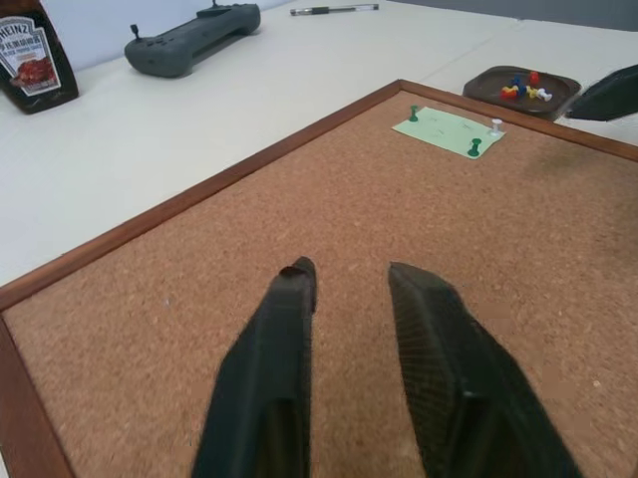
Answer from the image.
| depth to the point at x=108, y=459 | 15.7 cm |
| depth to the point at x=184, y=448 | 15.8 cm |
| depth to the point at x=576, y=151 | 28.8 cm |
| depth to the point at x=505, y=305 | 19.5 cm |
